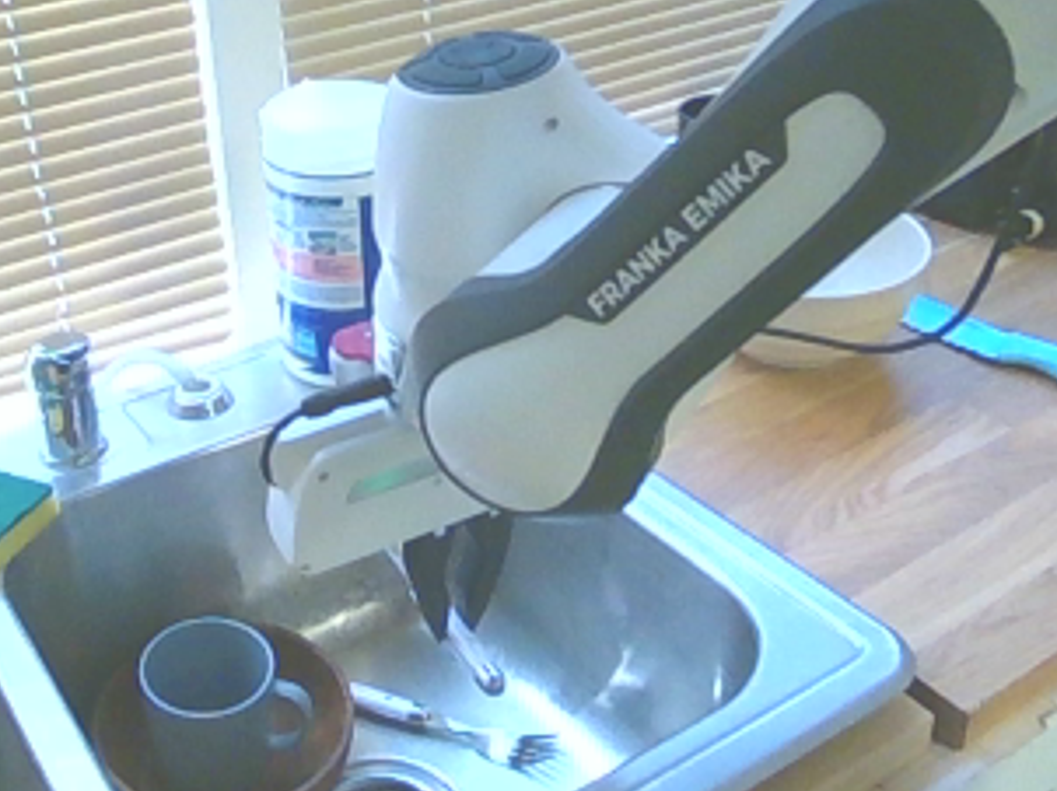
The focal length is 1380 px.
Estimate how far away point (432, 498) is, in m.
0.68
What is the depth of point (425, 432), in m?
0.64
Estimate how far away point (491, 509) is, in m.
0.71
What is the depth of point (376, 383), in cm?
64.6
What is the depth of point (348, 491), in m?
0.65
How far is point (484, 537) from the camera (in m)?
0.72
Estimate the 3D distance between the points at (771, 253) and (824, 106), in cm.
5.0
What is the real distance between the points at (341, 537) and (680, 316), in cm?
27.4
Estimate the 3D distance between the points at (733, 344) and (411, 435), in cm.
23.7
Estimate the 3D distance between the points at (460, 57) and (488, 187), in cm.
5.9
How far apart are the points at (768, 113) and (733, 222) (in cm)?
3.7
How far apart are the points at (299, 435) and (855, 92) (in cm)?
32.8
